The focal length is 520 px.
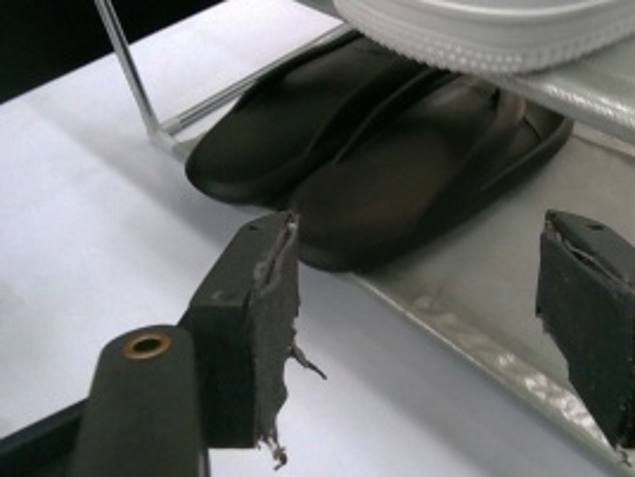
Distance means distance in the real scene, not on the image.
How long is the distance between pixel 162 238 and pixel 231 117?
0.348ft

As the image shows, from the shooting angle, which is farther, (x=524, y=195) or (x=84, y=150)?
(x=84, y=150)

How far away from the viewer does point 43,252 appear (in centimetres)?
38.4

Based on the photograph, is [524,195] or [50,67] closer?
[524,195]

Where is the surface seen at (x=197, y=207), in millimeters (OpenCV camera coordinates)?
(-87, -23, 394)

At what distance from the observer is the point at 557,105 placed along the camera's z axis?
0.487 ft

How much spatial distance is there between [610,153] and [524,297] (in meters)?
0.163

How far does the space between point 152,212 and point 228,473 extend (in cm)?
20.1

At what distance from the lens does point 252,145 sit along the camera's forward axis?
381mm

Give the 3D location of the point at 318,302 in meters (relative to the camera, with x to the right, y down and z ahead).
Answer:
(0.002, 0.040, 0.331)

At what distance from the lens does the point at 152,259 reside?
368 mm

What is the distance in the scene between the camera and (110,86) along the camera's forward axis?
0.510 meters

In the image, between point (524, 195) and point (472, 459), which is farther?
point (524, 195)

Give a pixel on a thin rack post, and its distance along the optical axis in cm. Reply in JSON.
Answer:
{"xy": [112, 32], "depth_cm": 37.7}

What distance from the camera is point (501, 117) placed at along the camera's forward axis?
34.2 centimetres

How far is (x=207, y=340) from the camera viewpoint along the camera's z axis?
7.3cm

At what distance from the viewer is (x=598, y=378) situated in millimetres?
79

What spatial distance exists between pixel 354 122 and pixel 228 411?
0.324 m
